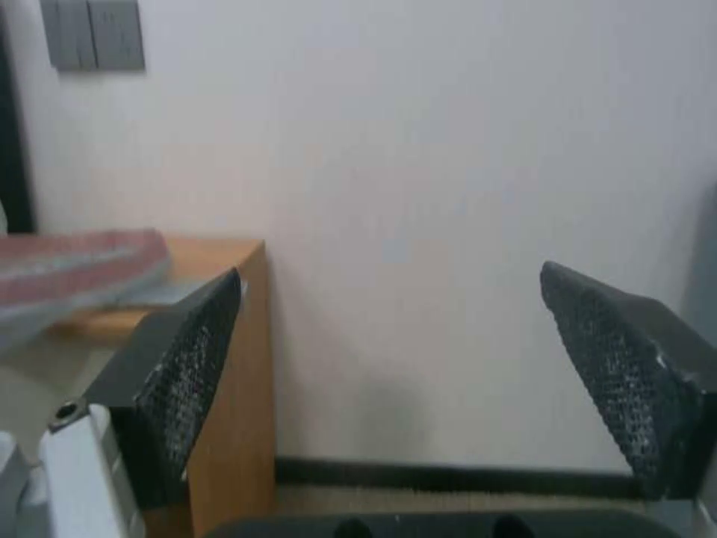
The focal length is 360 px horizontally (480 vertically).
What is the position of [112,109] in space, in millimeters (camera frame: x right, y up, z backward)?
(-470, 225, -684)

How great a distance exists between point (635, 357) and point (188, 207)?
2.509ft

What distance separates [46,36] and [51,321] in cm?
51.8

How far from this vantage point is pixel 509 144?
67.2 centimetres

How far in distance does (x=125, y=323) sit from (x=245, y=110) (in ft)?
1.262

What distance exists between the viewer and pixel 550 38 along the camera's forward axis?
0.621 metres

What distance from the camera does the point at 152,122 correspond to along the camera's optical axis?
687mm

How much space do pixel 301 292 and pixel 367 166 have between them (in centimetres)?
24.0

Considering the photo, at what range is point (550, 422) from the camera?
82.2 cm

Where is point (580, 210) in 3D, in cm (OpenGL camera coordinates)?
(43.0, 8.3, -69.9)

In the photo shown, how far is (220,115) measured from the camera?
679mm

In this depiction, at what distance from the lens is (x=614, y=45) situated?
619 mm

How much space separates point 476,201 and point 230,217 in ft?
1.594

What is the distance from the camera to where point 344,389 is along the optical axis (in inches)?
32.04

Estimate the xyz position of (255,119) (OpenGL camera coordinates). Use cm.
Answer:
(-19.6, 20.8, -67.9)

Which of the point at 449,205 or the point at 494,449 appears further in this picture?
the point at 494,449

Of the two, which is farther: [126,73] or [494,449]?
[494,449]

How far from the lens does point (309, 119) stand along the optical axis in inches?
26.58

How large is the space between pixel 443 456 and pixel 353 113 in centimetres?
61.3

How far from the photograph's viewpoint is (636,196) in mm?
688
